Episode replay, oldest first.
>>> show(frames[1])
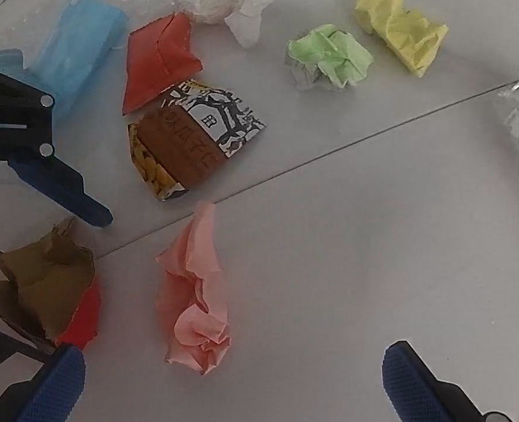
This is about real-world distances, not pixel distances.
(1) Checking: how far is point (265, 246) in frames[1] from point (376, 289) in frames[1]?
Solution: Approximately 0.051 m
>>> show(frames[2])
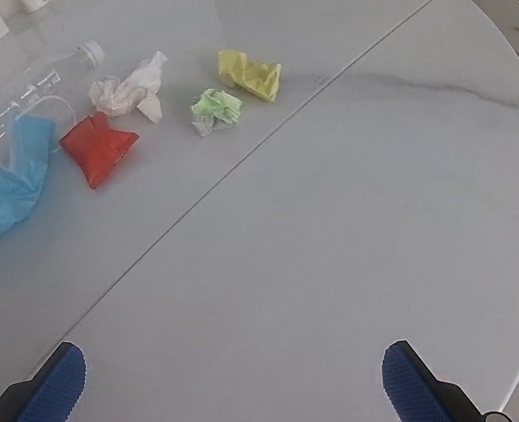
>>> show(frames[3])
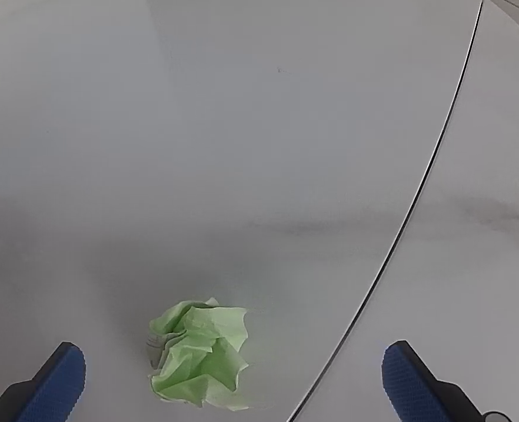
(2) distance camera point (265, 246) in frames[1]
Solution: Approximately 0.157 m
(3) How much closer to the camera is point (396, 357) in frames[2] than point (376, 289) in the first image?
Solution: 0.042 m
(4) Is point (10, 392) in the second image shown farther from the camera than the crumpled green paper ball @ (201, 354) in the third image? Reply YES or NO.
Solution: NO
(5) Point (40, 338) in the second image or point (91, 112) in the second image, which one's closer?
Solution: Point (40, 338) in the second image
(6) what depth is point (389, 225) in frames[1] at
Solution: Approximately 0.148 m
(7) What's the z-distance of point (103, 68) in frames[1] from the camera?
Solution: Approximately 0.240 m
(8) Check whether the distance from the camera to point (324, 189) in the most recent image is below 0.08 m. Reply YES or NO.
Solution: NO
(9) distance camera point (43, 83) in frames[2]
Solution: Approximately 0.386 m
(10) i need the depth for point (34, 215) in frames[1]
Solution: Approximately 0.198 m
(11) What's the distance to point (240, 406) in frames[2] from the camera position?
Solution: Approximately 0.178 m
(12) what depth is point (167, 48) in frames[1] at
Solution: Approximately 0.198 m
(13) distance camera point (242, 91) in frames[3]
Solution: Approximately 0.210 m
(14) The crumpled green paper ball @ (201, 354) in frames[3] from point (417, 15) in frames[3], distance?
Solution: Approximately 0.309 m
